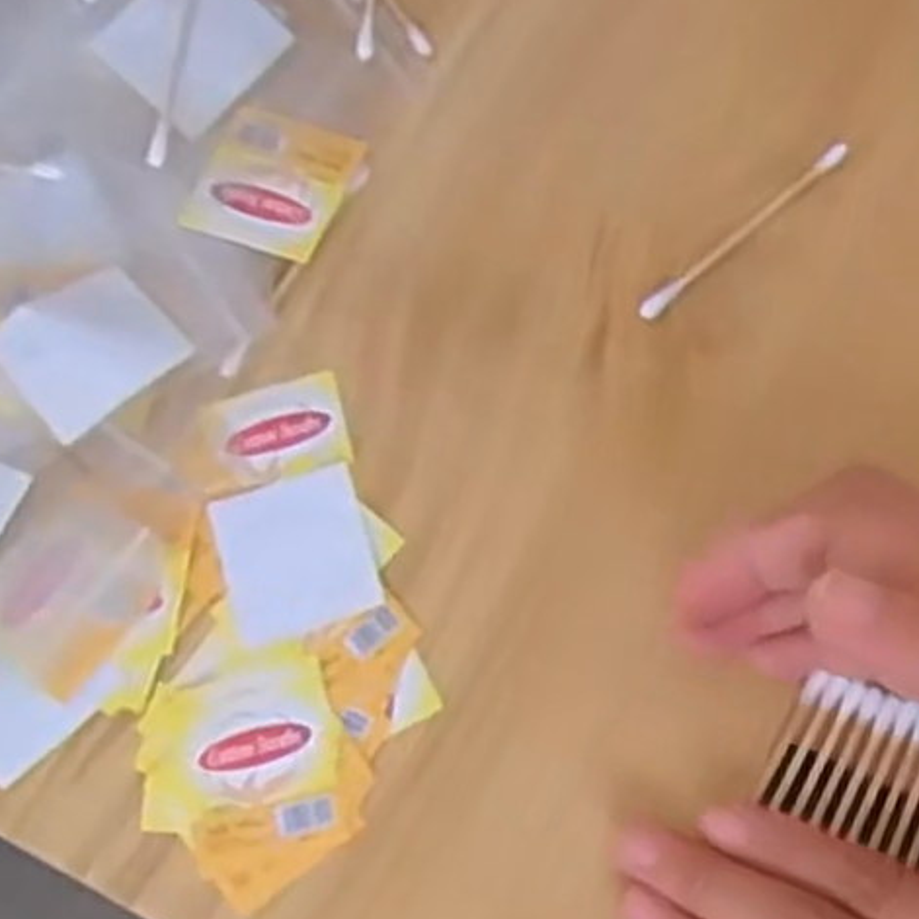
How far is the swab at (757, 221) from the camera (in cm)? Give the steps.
Edge pixels: (639, 320), (847, 143)
Real span ≈ 7.4 cm
Span in pixels = √((847 - 639)² + (320 - 143)²) = 273 px
Focal length ≈ 1490 px
Depth = focal length · real span / span in pixels = 1490 · 7.4 / 273 = 40.4 cm
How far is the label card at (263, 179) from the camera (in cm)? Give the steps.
Edge pixels: (206, 156), (344, 205)
Real span ≈ 4.1 cm
Span in pixels = √((344 - 206)² + (205 - 156)²) = 146 px
Depth = focal length · real span / span in pixels = 1490 · 4.1 / 146 = 41.8 cm
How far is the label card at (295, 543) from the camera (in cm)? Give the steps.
Edge pixels: (275, 480), (322, 633)
Real span ≈ 4.3 cm
Span in pixels = √((322 - 275)² + (633 - 480)²) = 160 px
Depth = focal length · real span / span in pixels = 1490 · 4.3 / 160 = 40.0 cm
